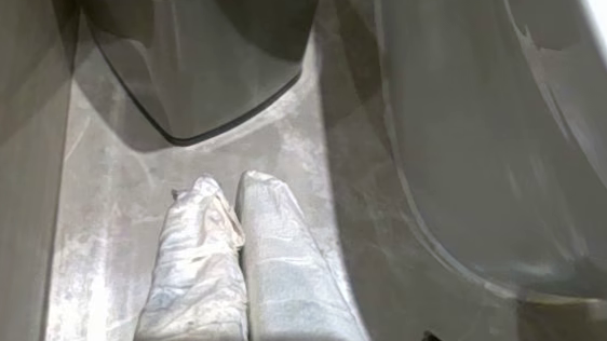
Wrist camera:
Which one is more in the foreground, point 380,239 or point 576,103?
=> point 576,103
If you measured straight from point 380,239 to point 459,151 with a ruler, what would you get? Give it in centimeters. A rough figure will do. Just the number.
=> 14
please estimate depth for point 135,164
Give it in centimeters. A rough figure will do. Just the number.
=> 71
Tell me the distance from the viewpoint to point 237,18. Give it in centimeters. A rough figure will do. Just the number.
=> 54
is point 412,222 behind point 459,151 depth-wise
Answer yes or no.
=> yes
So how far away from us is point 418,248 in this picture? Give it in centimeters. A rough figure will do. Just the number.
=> 73
